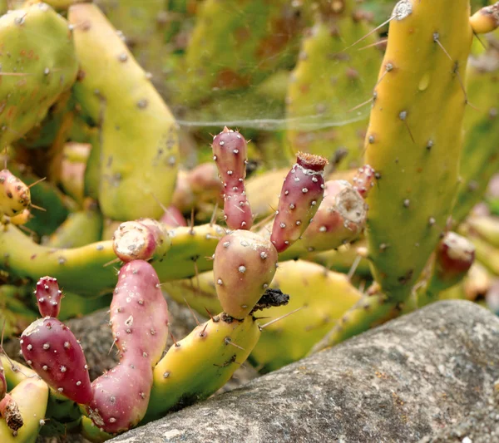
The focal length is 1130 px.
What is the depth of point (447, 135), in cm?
68.5
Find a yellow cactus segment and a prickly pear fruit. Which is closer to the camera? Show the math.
Yellow cactus segment: at (125, 121), depth ≈ 77.7 cm
Prickly pear fruit: at (132, 347), depth ≈ 57.9 cm
Comparison: 57.9 < 77.7
Closer: prickly pear fruit
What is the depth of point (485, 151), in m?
0.933
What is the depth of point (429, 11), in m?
0.635
